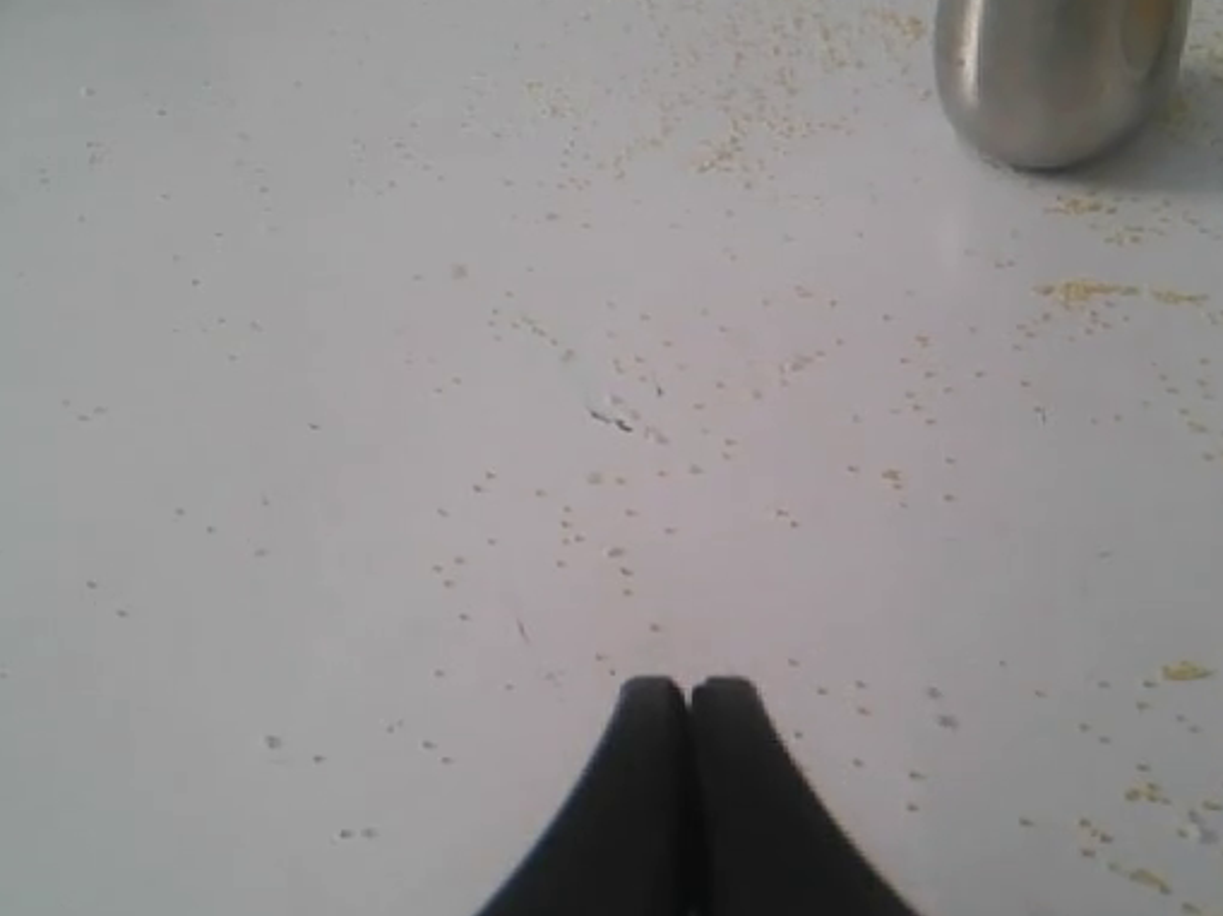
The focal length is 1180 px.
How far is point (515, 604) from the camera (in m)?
0.29
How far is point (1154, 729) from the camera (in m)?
0.25
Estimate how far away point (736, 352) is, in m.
0.34
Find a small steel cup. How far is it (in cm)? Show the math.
Pixel: (1060, 20)
Endpoints: (935, 48), (1183, 48)
Span in the image = 1183 − 935 = 248 px
Real span ≈ 7.1 cm
Distance from the camera = focal length × real span ÷ span in the image = 1180 × 7.1 ÷ 248 = 33.8 cm
